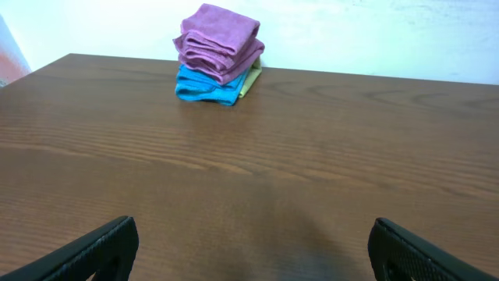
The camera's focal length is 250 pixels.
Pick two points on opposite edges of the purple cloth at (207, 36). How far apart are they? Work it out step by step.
Real span ≈ 14.5 cm
Opposite edges: (182, 24), (254, 60)
Span in pixels = √((254 - 182)² + (60 - 24)²) = 80 px
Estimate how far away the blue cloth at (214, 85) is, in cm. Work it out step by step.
Real span ≈ 11.5 cm
Opposite edges: (177, 83), (241, 87)
Span in pixels = √((241 - 177)² + (87 - 83)²) = 64 px
Distance from the camera = focal length · real span / span in pixels = 250 · 11.5 / 64 = 44.9 cm
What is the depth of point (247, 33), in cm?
43.3
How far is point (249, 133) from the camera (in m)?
0.399
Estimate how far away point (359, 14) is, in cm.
54.0
